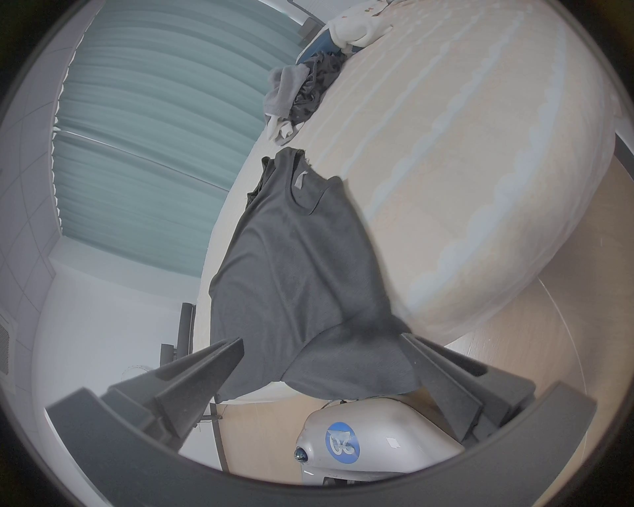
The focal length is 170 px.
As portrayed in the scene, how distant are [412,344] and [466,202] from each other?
9.3cm

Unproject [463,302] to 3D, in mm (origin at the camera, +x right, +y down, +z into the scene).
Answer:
(99, 33, 91)

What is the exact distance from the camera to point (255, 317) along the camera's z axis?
268 mm

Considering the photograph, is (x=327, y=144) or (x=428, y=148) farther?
(x=327, y=144)

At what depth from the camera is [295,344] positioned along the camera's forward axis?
172 mm

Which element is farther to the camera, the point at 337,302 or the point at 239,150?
the point at 239,150

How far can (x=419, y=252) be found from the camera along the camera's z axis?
4.12 inches

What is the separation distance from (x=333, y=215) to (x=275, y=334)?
16.7 cm

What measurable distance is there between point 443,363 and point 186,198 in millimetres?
2168

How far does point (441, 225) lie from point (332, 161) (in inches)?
6.72

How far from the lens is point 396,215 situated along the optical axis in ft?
0.41

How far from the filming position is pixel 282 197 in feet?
0.99

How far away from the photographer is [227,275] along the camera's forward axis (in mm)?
482

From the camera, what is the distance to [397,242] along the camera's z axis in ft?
0.39

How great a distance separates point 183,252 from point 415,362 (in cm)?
269.1

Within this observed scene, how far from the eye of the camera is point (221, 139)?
1.24 meters

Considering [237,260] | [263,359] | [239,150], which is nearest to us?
[263,359]

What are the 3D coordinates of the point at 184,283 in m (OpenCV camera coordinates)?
(-2.019, 0.447, 2.190)

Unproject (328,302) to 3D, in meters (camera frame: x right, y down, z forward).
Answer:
(0.010, 0.043, 0.146)

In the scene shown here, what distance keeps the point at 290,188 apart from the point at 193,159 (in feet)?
5.56

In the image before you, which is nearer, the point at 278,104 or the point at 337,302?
the point at 337,302

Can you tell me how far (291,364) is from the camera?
171mm

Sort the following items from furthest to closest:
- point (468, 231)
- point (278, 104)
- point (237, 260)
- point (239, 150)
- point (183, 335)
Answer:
point (183, 335)
point (239, 150)
point (237, 260)
point (278, 104)
point (468, 231)
